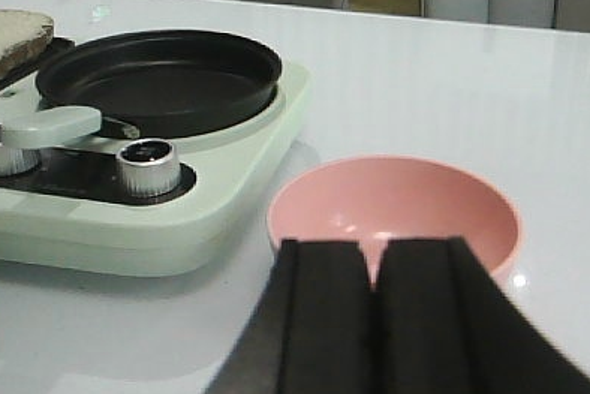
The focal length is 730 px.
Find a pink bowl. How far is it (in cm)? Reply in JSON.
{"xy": [372, 201], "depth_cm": 43.7}
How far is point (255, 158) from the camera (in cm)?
43.6
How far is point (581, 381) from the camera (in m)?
0.080
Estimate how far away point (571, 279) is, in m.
0.432
